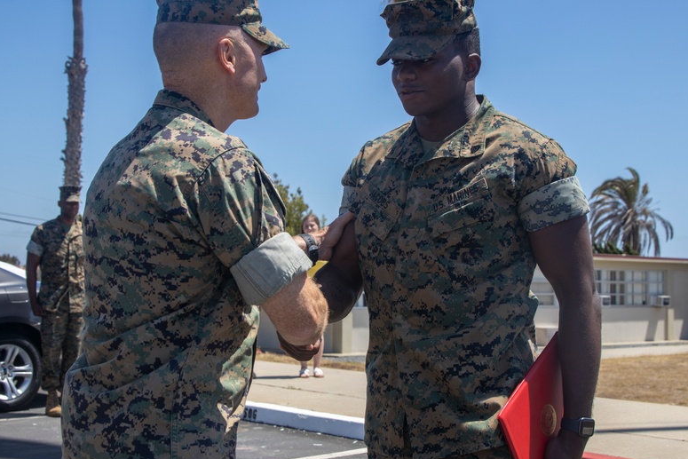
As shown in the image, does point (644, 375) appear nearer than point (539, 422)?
No

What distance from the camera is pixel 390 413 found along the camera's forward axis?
242 cm

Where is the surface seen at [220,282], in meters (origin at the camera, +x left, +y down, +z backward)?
(0.31, 0.13, -2.14)

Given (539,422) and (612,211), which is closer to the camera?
(539,422)

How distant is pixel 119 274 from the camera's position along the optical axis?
2071 mm

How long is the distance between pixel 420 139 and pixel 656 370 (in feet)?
45.0

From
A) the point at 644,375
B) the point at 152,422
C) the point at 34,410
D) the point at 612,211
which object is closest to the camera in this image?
the point at 152,422

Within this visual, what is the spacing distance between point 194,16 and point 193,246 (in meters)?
0.61

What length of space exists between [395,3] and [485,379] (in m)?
1.10

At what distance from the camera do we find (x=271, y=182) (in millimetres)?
2196

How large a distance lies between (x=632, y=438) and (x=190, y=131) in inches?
219

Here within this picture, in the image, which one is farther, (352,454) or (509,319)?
(352,454)

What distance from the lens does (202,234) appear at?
2.05m

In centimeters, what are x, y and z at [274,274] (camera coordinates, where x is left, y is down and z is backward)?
(16, 11, -203)

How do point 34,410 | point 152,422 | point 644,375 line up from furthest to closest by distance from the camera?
point 644,375, point 34,410, point 152,422

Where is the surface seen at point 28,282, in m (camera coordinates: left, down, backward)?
(2.95, 0.50, -8.04)

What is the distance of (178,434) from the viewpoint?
6.61 ft

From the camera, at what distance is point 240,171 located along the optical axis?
82.0 inches

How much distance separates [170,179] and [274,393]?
24.5ft

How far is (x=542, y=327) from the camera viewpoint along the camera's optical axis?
21.6 m

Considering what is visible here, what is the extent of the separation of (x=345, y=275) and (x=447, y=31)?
773mm

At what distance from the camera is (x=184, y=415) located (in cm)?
203

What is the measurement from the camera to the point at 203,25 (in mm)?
2237
